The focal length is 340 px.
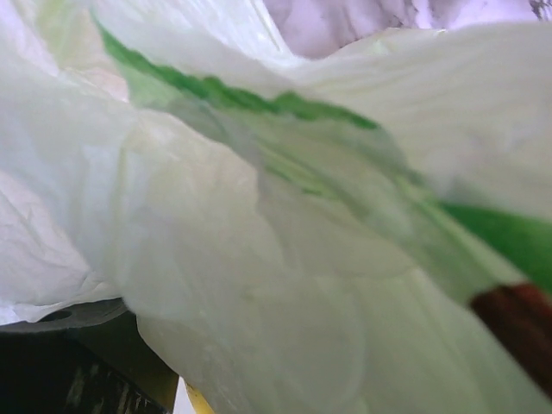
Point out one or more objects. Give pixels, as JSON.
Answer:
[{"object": "film", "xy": [259, 258]}]

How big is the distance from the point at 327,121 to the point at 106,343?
0.151 metres

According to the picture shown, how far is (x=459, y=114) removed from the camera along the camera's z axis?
179mm

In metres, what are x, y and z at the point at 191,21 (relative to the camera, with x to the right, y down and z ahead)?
(-0.048, -0.103, 0.184)

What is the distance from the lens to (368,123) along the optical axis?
17.9cm

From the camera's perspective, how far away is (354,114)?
7.09 inches

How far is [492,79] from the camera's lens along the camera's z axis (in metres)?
0.179

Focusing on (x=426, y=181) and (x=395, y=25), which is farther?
(x=395, y=25)

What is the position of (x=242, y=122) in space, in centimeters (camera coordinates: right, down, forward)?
(-1.9, -4.6, 18.1)

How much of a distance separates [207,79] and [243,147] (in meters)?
0.042

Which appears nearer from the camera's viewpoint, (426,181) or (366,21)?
(426,181)

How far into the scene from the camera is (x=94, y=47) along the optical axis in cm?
18.1

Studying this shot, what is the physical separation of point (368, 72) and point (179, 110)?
105mm

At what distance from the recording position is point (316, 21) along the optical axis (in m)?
0.195

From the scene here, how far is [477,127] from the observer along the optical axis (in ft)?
0.583

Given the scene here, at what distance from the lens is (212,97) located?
18.2cm

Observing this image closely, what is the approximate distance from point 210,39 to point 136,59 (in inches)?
1.62
